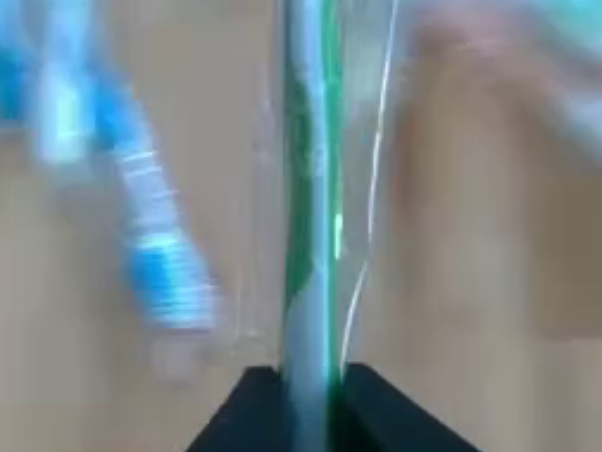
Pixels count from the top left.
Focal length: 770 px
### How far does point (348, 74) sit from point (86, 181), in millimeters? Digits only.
100

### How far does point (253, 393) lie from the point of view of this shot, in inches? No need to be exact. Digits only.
4

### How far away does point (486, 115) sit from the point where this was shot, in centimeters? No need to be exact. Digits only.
28

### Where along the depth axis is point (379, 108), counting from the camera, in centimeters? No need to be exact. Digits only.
28

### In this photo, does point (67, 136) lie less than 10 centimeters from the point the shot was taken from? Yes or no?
no

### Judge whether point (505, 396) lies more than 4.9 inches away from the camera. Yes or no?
yes

